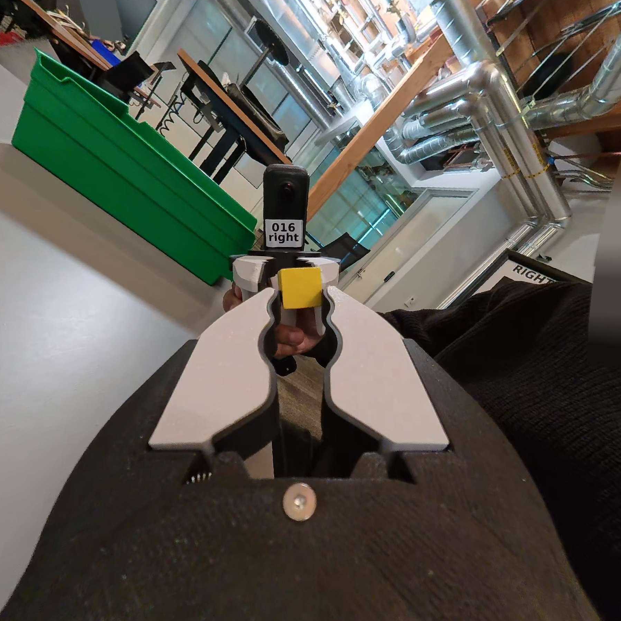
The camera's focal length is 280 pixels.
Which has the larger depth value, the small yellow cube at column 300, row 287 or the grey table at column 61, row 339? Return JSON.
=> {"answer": "grey table"}
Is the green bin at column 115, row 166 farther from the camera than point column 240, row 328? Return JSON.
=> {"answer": true}
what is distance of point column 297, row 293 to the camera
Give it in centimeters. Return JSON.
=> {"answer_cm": 13.7}
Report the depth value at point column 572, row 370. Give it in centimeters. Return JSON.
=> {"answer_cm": 25.5}
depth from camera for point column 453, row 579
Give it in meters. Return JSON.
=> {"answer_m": 0.041}
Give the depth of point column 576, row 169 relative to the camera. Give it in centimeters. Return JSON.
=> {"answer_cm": 269.5}
